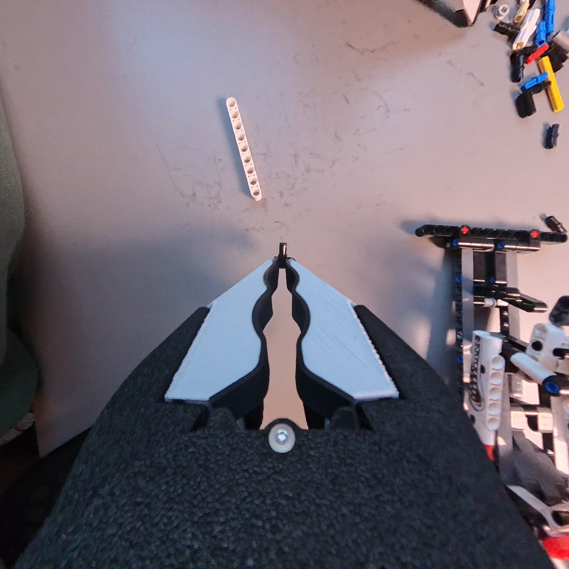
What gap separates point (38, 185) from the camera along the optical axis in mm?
175

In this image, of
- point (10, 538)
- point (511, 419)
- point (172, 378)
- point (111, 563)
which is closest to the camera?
point (111, 563)

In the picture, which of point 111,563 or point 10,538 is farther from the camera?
point 10,538

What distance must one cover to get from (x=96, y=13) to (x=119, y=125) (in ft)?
0.26

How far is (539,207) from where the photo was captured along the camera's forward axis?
179mm

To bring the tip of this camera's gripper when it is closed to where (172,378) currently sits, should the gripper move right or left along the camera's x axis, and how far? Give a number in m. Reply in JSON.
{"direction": "left", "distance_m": 0.032}

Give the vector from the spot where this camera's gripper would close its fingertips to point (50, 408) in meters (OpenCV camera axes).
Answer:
(-0.175, 0.107, 0.025)

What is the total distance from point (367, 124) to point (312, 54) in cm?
6.4

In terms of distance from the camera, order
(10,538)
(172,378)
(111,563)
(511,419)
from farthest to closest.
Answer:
(10,538), (511,419), (172,378), (111,563)

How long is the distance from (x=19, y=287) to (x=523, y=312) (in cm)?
37.7

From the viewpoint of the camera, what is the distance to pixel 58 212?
17.5 cm

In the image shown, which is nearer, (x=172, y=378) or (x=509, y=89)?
(x=172, y=378)

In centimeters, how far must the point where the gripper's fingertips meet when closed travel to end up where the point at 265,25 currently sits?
17.6

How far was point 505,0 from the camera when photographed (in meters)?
0.17

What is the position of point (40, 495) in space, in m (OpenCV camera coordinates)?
(-0.162, 0.140, 0.159)

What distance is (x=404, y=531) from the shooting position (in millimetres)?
40

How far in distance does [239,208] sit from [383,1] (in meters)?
0.18

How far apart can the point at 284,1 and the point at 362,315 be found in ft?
0.77

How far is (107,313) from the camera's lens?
0.18 metres

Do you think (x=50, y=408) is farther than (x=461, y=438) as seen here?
Yes

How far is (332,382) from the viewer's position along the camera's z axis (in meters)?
0.07

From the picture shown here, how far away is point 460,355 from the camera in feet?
0.55

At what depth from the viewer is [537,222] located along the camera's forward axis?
17.9 cm

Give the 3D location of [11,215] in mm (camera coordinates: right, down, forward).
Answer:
(-190, -48, 166)

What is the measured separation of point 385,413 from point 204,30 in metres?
0.26

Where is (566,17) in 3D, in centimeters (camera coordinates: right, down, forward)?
(20.8, -19.6, 17.6)

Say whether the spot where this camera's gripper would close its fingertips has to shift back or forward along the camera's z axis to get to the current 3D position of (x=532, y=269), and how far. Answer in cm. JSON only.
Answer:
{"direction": "forward", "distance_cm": 2.7}
